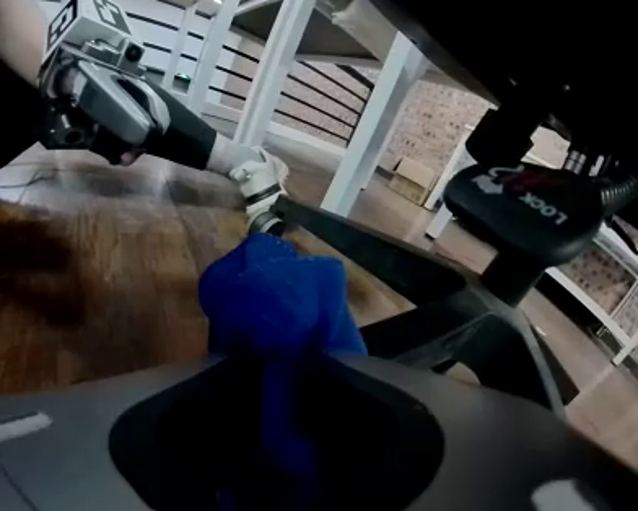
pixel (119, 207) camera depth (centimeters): 31.9
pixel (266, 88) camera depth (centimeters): 73.7
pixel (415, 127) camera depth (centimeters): 249.9
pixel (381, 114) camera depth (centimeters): 45.5
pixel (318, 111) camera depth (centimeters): 241.1
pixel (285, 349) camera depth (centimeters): 10.1
